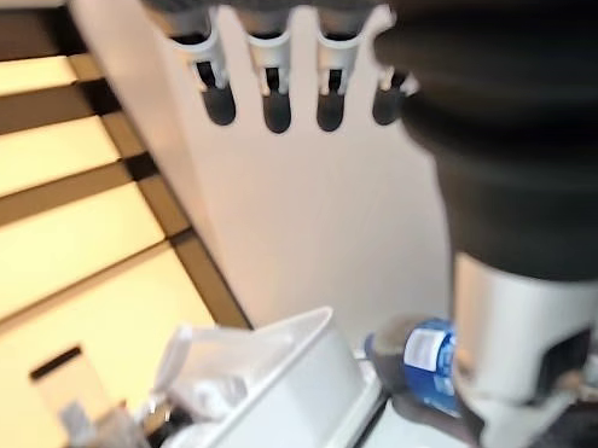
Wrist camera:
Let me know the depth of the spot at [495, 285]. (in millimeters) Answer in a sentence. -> The camera is separated from the spot at [495, 285] by 67 millimeters.
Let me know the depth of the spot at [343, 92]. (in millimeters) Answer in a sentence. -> The camera is separated from the spot at [343, 92] by 168 millimeters.
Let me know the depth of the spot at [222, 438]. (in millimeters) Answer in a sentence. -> The camera is separated from the spot at [222, 438] by 237 millimeters.
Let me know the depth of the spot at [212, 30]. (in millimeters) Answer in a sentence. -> The camera is separated from the spot at [212, 30] by 123 millimeters.
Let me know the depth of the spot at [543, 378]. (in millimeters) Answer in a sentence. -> The camera is separated from the spot at [543, 378] by 73 millimeters.
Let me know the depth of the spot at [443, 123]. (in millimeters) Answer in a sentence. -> The camera is separated from the spot at [443, 123] by 60 millimeters.
